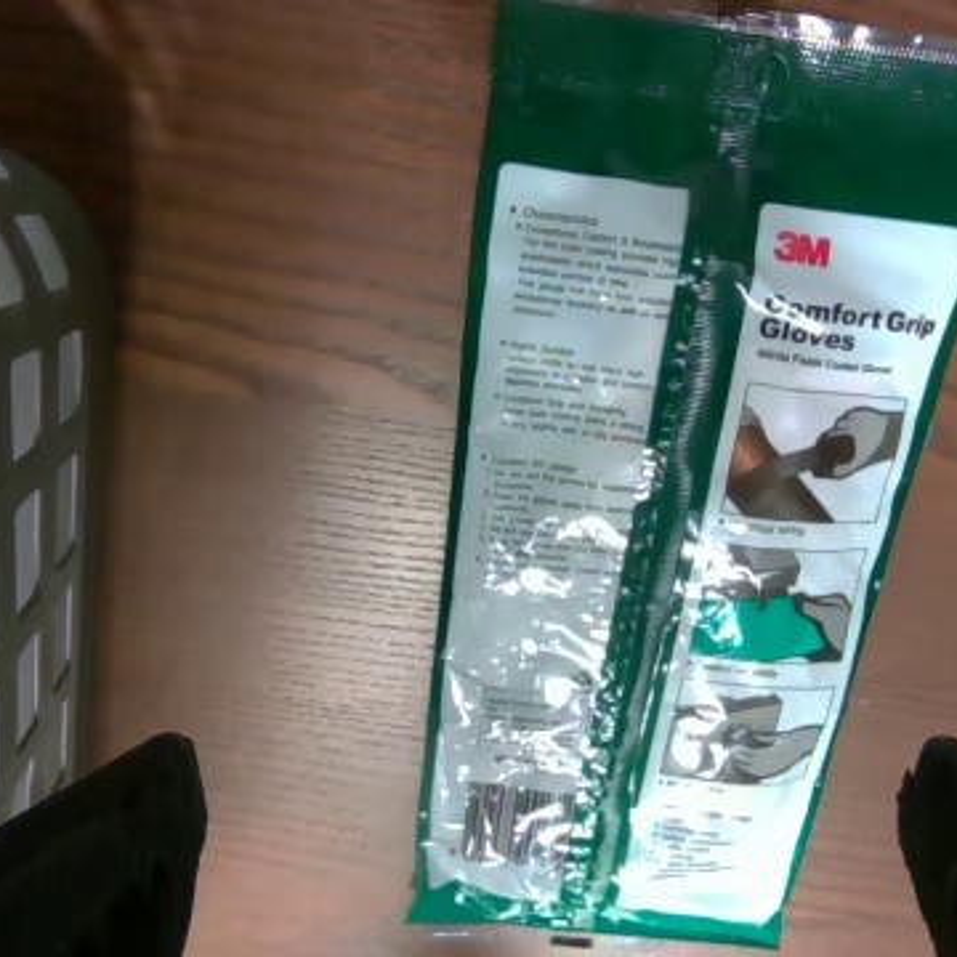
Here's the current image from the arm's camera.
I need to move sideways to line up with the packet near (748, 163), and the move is 0.054m to the right.
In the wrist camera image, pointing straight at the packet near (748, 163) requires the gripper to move up.
